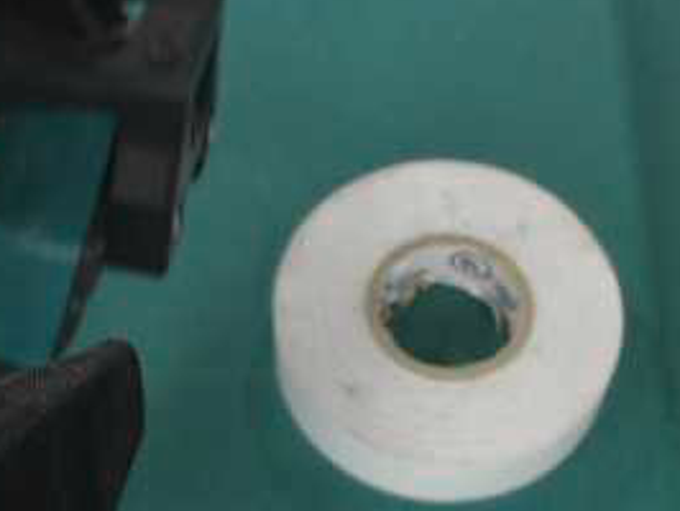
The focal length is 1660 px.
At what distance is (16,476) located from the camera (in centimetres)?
12.3

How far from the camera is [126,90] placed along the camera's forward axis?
0.246 m

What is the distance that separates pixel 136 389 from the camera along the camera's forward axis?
15.7 centimetres

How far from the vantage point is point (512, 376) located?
343 mm

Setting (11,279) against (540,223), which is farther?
(540,223)

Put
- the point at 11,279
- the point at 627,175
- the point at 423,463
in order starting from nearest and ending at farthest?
the point at 11,279 < the point at 423,463 < the point at 627,175

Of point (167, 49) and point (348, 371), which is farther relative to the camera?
point (348, 371)

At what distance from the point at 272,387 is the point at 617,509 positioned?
7.8 cm

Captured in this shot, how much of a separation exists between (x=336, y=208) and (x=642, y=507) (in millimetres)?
92

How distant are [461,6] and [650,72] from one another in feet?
0.162

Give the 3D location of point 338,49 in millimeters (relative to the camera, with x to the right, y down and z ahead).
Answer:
(0, -50, 404)

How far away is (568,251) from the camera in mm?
358

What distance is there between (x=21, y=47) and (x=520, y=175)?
0.170m

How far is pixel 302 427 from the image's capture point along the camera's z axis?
35.2cm

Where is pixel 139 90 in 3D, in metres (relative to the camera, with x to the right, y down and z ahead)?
(-0.029, -0.024, 0.246)

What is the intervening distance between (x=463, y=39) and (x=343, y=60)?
30 millimetres

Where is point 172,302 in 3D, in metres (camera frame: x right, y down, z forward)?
(-0.037, 0.010, 0.367)

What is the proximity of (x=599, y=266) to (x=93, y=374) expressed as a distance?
0.750 feet

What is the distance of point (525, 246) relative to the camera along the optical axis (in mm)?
359

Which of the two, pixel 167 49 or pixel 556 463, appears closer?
pixel 167 49

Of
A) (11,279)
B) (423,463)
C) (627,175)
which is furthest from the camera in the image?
(627,175)

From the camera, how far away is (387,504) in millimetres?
344

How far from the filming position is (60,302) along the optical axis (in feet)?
0.797
